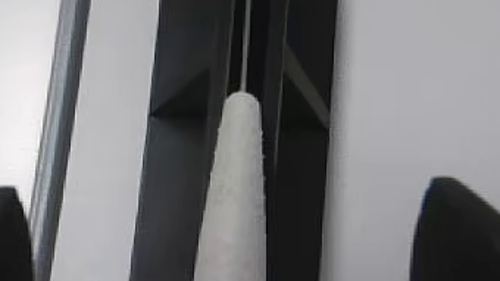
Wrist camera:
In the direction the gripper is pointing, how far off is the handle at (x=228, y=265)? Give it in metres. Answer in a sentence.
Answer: The handle at (x=228, y=265) lies ahead of the gripper tips, along the gripper axis, by 0.035 metres.
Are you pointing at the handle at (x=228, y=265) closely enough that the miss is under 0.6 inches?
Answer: no
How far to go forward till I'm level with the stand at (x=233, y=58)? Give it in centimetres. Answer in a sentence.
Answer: Depth-wise, along the approach, the stand at (x=233, y=58) lies in front of the fingers by 7.7 centimetres.
